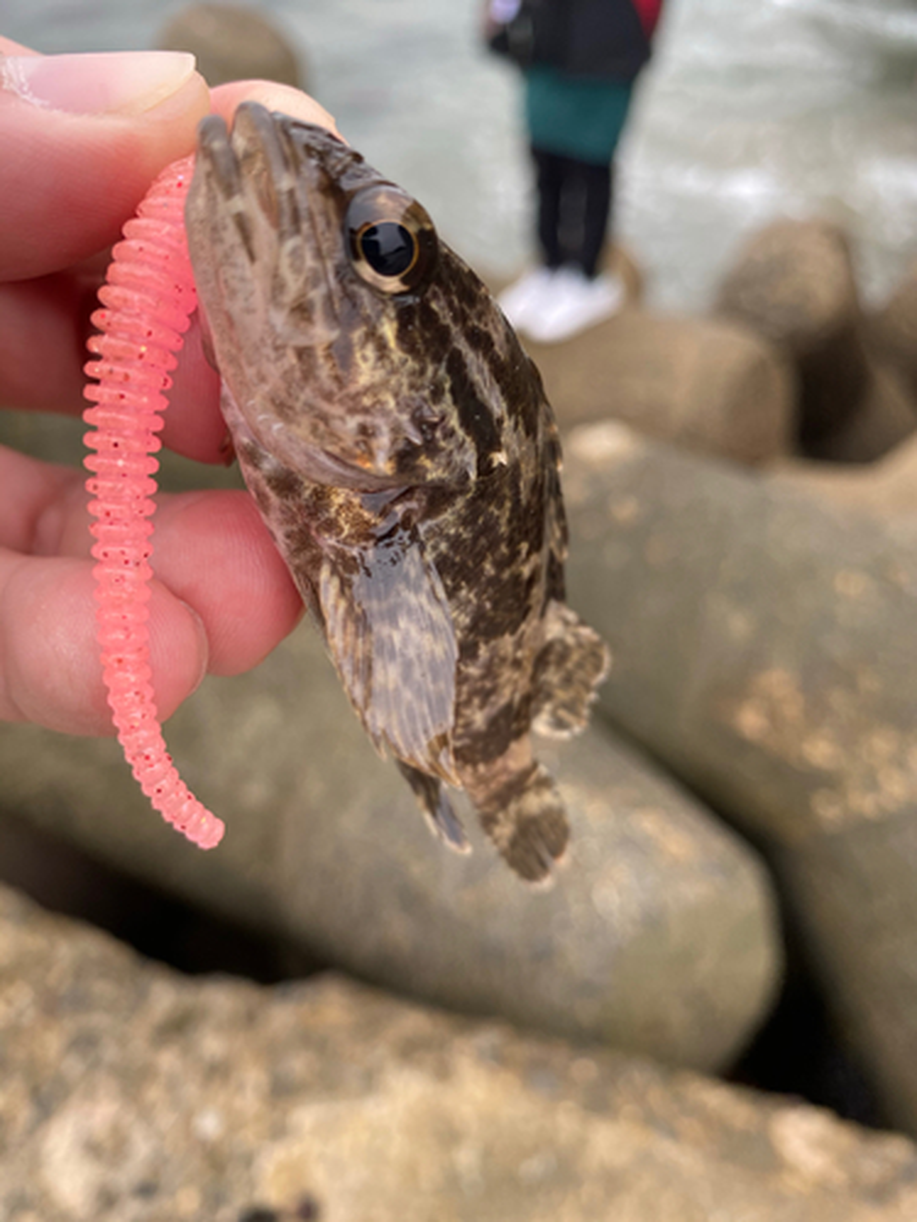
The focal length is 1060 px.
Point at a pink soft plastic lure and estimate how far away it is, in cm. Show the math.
Pixel: (128, 475)
Opposite edges: (152, 186), (182, 832)
Size in pixels = √((182 − 152)² + (832 − 186)²) = 647 px
Physical size ≈ 5.2 cm
Depth = focal length × physical size ÷ size in pixels = 1060 × 5.2 ÷ 647 = 8.5 cm
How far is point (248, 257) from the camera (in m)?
0.080
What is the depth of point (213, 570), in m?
0.104
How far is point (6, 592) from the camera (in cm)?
9.8
